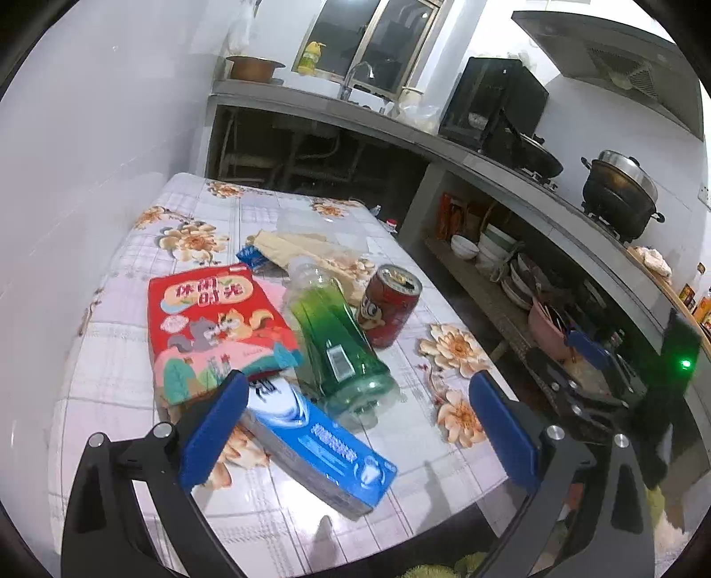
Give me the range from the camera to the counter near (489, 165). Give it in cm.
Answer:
About 75.6 centimeters
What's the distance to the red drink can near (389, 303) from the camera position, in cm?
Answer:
About 30.3 centimeters
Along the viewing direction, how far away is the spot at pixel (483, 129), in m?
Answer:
About 1.049 meters
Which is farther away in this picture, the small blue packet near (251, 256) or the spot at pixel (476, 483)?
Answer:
The small blue packet near (251, 256)
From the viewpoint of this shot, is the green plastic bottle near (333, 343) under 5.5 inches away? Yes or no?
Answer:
No
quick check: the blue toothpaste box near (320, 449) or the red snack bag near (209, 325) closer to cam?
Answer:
The blue toothpaste box
